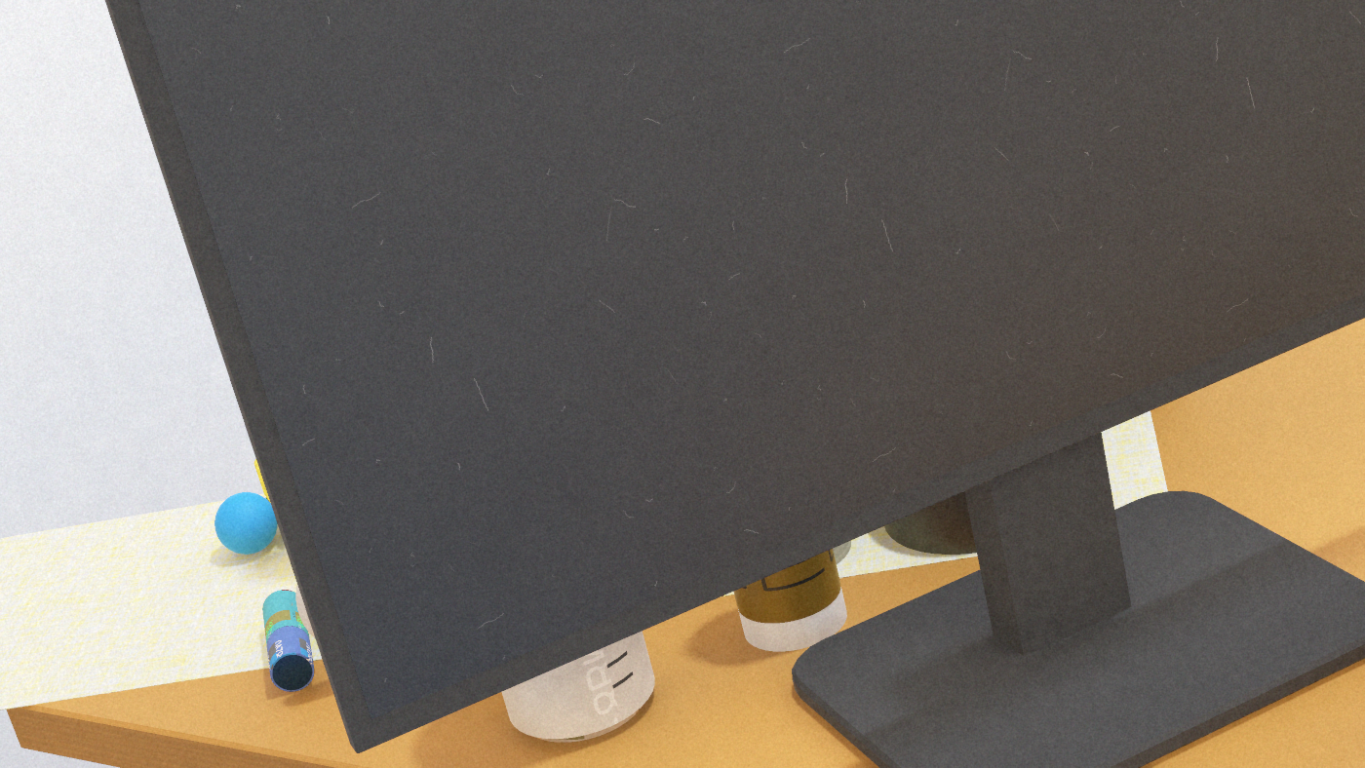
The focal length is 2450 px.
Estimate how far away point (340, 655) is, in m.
0.89
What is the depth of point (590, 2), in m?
0.86
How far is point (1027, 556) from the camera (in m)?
1.02
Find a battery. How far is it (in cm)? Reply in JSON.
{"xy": [287, 642], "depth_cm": 117.5}
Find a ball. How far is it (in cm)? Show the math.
Location: (246, 522)
Endpoints: (235, 494), (254, 552)
Apparent span = sqrt((254 - 235)^2 + (552 - 494)^2) = 61 px
True span: about 3.3 cm
Depth = focal length * true span / apparent span = 2450 * 3.3 / 61 = 132.5 cm
